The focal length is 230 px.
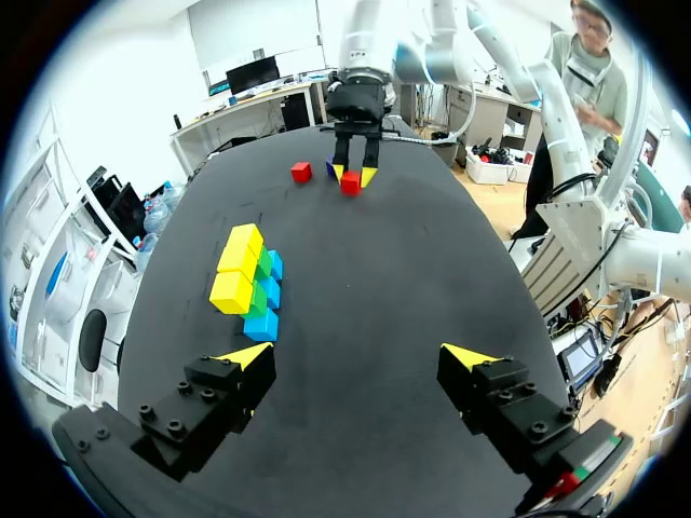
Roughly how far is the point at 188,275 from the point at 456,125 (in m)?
2.163

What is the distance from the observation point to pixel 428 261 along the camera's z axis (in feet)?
0.955

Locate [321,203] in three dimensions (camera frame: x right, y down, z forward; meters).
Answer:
(-0.061, -0.106, 0.385)

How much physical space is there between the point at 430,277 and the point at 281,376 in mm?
212

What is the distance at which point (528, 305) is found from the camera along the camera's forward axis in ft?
0.764

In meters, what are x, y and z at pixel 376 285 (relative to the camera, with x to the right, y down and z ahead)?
(0.025, 0.026, 0.276)

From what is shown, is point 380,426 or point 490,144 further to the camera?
point 490,144

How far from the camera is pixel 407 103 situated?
2.188m

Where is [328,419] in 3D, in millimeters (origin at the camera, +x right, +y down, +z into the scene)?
(-27, 154, 186)

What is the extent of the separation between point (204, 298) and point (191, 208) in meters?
0.305

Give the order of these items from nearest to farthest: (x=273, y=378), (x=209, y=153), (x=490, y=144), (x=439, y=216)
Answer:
(x=273, y=378) → (x=439, y=216) → (x=490, y=144) → (x=209, y=153)

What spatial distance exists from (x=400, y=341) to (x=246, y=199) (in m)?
0.403

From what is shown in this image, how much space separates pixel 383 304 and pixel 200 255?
32.9 centimetres

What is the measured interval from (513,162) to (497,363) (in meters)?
2.110

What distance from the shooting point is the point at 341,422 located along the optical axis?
0.184 m

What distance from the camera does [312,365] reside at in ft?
0.732

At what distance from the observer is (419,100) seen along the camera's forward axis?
2.018m

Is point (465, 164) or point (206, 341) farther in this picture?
point (465, 164)

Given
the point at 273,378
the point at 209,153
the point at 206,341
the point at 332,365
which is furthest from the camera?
the point at 209,153

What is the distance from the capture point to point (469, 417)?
0.210 feet

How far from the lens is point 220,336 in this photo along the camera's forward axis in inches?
9.78

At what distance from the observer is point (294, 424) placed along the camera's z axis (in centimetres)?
18.3

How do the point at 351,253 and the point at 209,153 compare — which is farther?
the point at 209,153
